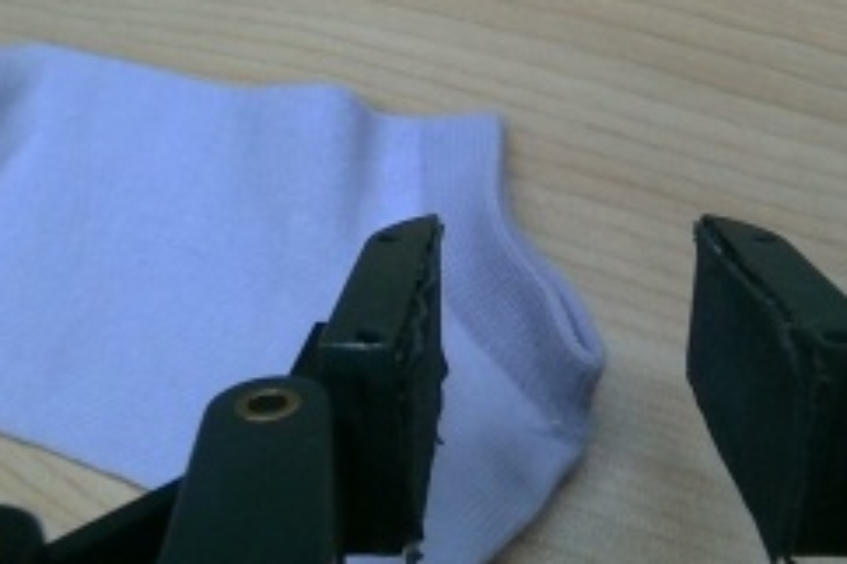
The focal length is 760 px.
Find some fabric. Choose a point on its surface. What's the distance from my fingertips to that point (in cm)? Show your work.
Where the fingertips would meet: at (562, 271), depth ≈ 11.2 cm
Fabric: at (68, 225), depth ≈ 15.3 cm
Forward = object depth − fingertip depth = 15.3 − 11.2 = 4.1 cm
Right of the fingertips ≈ -9.6 cm
Down from the fingertips ≈ -0.7 cm
Straight-line distance = √(forward² + right² + down²) = √(4.1² + (-9.6)² + (-0.7)²) = 10.5 cm
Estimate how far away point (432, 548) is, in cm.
11.7
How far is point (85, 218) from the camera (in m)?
0.15
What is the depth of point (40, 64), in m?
0.17
